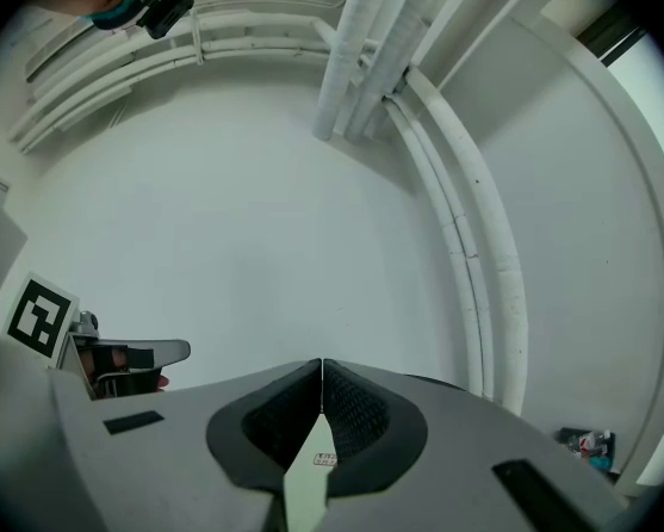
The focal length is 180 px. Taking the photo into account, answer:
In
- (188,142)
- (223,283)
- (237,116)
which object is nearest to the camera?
(223,283)

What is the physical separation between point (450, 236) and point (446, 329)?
578mm

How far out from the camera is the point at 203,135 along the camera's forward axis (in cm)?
76.8

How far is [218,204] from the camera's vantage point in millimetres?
721

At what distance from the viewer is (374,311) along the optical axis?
2.660ft

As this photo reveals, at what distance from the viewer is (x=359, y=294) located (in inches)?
31.90

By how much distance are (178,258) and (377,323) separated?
0.94m

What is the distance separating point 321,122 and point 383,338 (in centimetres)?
117.3

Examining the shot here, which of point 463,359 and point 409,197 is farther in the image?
point 409,197

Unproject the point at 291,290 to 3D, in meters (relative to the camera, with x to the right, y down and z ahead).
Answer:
(-0.169, 0.102, 0.735)

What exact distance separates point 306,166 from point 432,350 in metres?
1.19

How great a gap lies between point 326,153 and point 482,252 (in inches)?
35.85

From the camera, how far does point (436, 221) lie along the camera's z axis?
920 mm

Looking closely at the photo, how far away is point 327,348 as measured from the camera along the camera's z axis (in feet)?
2.36

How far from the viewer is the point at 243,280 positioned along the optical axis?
0.69m

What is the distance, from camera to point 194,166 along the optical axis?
721 millimetres

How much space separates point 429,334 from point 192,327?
3.708 feet

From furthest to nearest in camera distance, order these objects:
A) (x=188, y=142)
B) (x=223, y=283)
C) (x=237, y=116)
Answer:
1. (x=237, y=116)
2. (x=188, y=142)
3. (x=223, y=283)

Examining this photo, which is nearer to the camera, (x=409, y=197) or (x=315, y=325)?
(x=315, y=325)

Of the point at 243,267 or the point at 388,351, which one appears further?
the point at 388,351

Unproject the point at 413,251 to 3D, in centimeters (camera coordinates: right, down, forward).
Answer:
(44.5, -8.4, 94.8)

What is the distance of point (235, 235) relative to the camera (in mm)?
717

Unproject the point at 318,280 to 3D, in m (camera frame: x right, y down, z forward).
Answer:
(-0.057, 0.064, 0.775)
